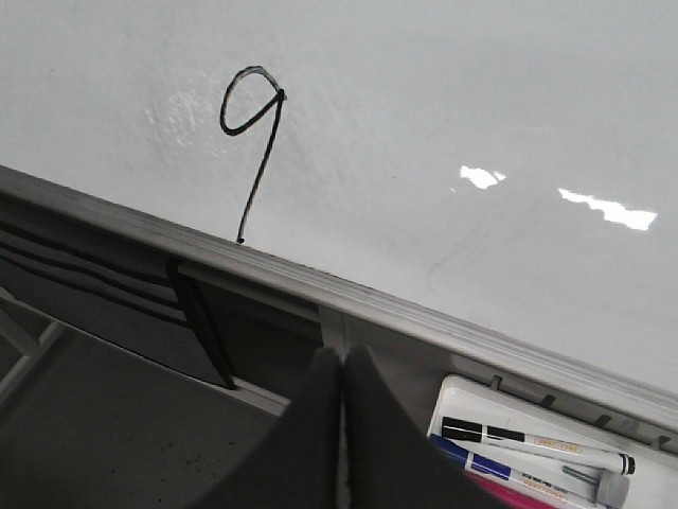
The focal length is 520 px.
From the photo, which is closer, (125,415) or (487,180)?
(487,180)

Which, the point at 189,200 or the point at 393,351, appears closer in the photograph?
the point at 189,200

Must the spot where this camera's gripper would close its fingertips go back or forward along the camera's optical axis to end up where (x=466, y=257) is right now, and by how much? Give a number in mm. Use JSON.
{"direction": "forward", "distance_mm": 173}

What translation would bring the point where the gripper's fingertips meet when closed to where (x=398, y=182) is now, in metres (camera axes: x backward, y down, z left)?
(-0.179, -0.066, -0.031)

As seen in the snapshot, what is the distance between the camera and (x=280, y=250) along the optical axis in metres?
0.33

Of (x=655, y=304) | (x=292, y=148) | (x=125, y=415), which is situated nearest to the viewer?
(x=655, y=304)

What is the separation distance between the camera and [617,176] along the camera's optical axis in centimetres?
25.8

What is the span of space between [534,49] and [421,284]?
0.449 feet

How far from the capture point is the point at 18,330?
1078 mm

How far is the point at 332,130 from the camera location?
0.996 feet

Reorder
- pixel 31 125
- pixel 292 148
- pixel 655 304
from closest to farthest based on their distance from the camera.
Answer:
pixel 655 304 → pixel 292 148 → pixel 31 125

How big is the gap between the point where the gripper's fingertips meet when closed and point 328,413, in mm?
33

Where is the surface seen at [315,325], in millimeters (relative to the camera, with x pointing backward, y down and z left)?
(-459, 72, 25)

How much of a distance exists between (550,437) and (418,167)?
257mm

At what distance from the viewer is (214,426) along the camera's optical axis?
1.11 metres

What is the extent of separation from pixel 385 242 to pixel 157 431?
39.46 inches

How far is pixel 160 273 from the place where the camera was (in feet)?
1.61

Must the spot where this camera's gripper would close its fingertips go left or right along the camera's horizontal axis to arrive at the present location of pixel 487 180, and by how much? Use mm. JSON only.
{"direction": "right", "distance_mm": 77}

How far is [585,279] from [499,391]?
0.18 m

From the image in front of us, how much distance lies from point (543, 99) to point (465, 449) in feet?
0.90

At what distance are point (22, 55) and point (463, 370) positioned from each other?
40.3 centimetres

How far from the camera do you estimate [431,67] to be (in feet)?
0.91

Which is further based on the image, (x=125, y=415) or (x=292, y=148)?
(x=125, y=415)

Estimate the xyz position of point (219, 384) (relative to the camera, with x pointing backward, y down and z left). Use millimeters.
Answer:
(-695, 188, 165)

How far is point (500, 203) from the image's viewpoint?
279mm

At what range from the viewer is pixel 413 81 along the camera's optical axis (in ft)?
0.93

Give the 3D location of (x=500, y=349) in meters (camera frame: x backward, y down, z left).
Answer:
(-0.292, 0.059, -0.088)
